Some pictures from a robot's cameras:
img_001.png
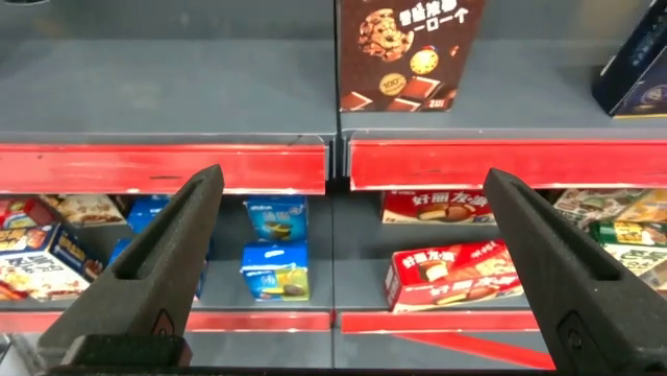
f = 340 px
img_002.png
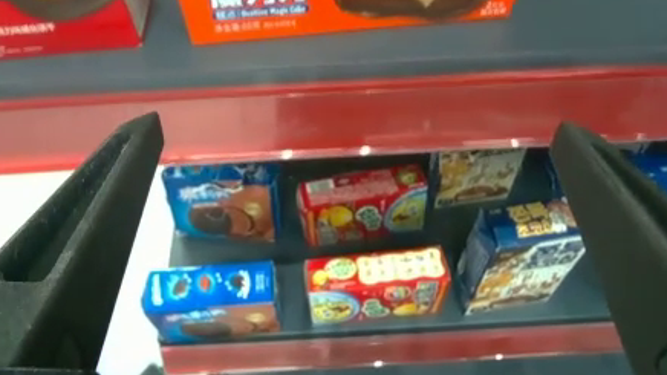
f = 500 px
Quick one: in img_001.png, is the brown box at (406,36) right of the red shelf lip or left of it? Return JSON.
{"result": "right"}
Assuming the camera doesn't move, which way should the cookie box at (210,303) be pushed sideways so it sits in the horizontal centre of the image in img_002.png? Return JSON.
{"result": "right"}
